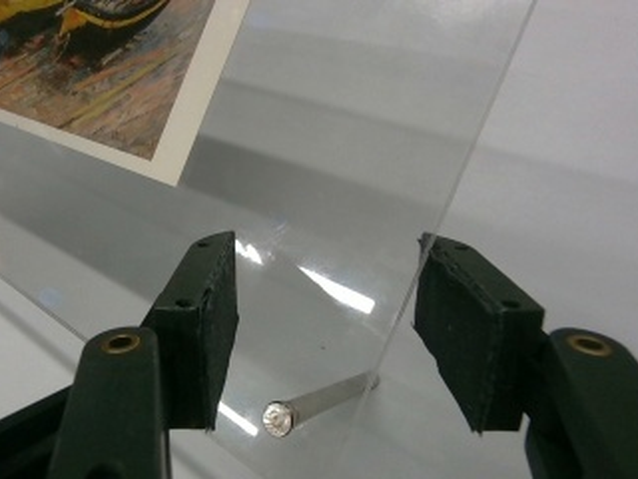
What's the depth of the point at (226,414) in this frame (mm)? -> The point at (226,414) sits about 150 mm away.
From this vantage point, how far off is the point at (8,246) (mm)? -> It's about 215 mm away.
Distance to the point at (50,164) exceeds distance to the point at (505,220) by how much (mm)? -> Estimated 56 mm.
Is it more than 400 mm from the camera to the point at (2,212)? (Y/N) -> N
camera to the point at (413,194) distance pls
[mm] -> Estimated at 210 mm.
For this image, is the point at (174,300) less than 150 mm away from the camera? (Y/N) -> Y
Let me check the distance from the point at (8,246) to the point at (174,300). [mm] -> About 196 mm apart.
